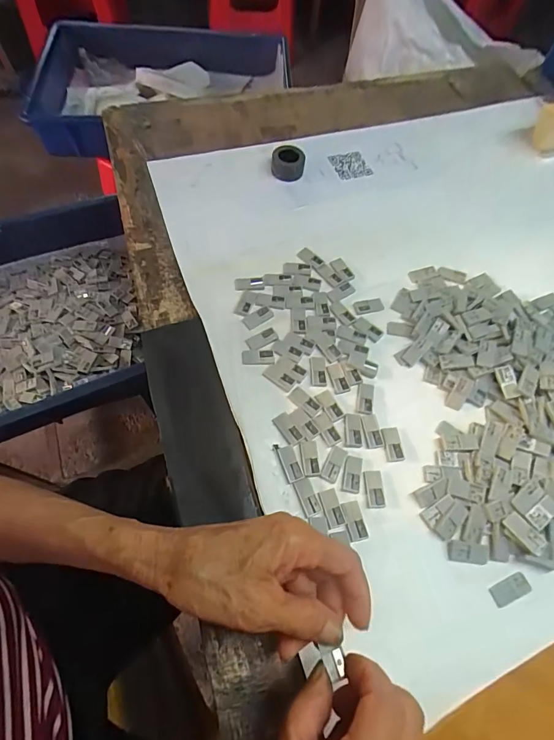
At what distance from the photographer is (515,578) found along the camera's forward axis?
28.4 centimetres

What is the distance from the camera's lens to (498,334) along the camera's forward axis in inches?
14.09

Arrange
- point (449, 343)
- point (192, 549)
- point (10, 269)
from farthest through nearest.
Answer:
point (10, 269)
point (449, 343)
point (192, 549)

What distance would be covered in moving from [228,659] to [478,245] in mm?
479

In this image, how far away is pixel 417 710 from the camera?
18.8 centimetres

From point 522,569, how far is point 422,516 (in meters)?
0.079

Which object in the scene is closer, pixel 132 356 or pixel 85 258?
pixel 132 356

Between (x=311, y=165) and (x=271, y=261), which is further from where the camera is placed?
(x=311, y=165)

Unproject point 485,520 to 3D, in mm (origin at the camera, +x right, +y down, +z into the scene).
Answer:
(158, 114, 295)

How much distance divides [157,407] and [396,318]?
23.5 cm

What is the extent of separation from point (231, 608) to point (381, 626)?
131 millimetres

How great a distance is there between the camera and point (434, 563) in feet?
0.935

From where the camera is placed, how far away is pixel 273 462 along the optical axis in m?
0.307

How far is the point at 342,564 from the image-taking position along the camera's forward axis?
217 mm

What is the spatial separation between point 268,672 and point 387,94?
677mm

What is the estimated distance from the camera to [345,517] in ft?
0.964

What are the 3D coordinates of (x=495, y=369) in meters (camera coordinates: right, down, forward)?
(0.192, 0.000, 0.343)

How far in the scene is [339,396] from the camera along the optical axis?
33.9 cm

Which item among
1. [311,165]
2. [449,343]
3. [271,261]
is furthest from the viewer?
[311,165]

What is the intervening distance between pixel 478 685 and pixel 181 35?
3.378 feet

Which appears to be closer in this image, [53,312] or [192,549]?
[192,549]

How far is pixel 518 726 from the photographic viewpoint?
9.72 inches

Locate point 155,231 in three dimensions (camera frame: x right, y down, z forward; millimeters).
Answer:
(-130, -148, 417)
